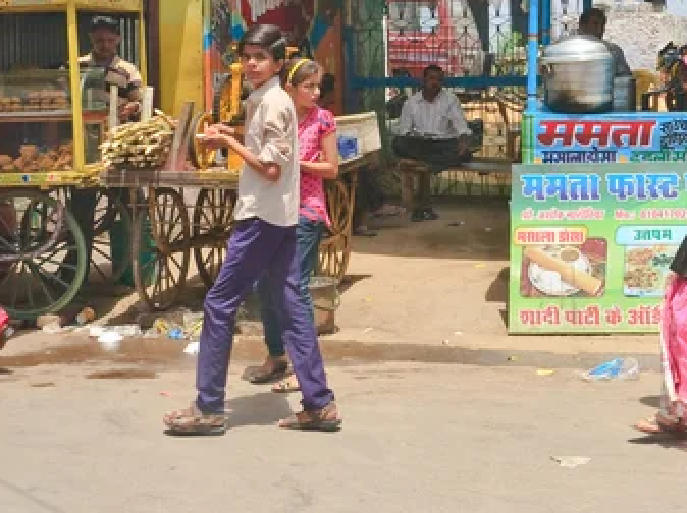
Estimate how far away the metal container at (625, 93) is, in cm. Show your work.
Edge pixels: (624, 75), (624, 112)
Physical span: about 22.3 cm
Span in pixels = 112 - 75 = 37 px
Focal length: about 1270 px
Distance = focal length * physical span / span in pixels = 1270 * 22.3 / 37 = 765.4 cm
